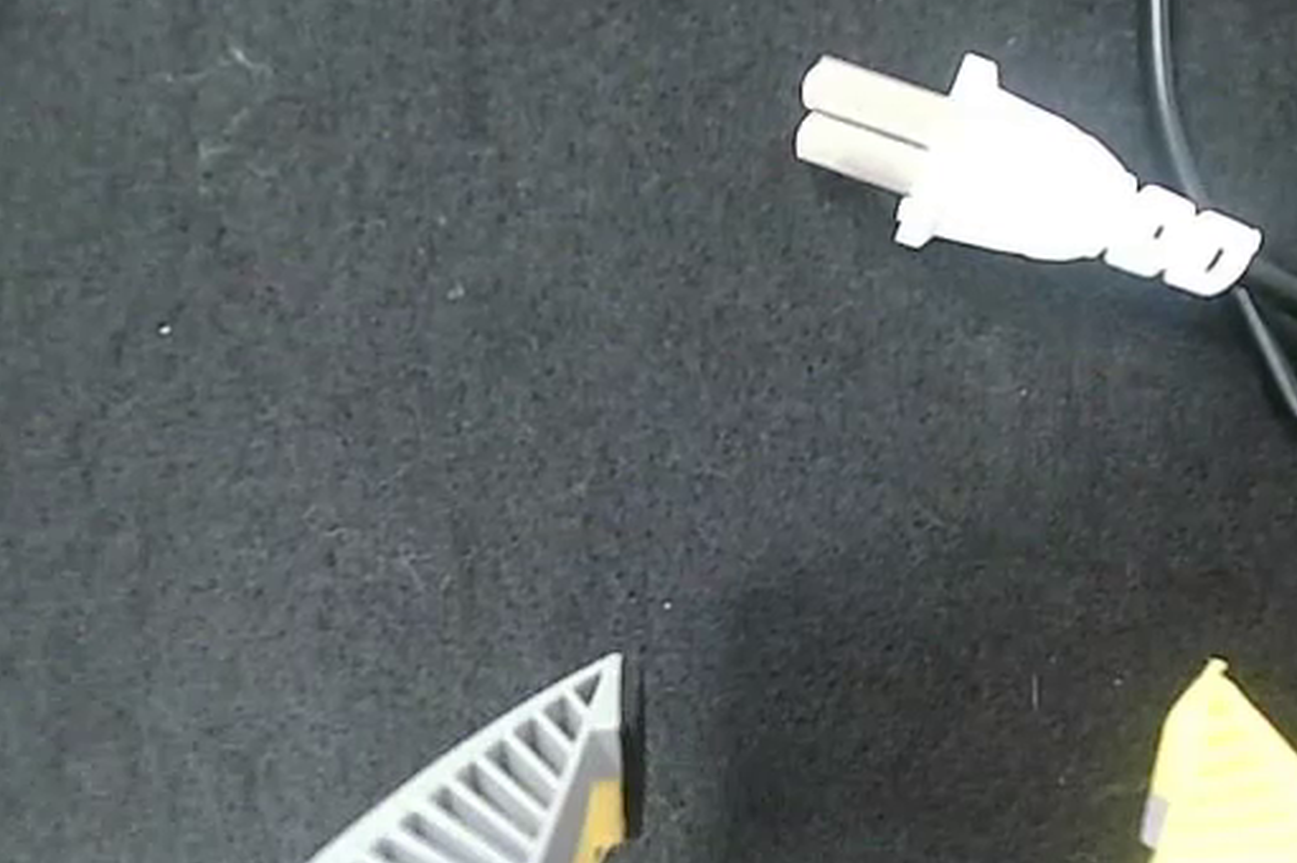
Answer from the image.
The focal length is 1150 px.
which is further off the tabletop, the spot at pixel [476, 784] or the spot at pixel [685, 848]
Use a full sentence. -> The one that's higher is the spot at pixel [476, 784].
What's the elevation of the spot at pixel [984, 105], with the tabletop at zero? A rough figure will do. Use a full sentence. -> The spot at pixel [984, 105] is 2 centimeters above the tabletop.
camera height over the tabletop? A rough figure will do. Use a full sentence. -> The camera is 15 centimeters above the tabletop.
